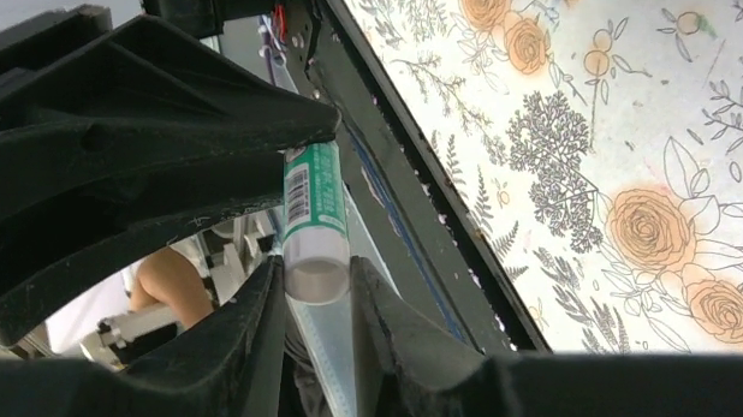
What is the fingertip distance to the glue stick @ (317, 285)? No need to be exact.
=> approx. 1 centimetre
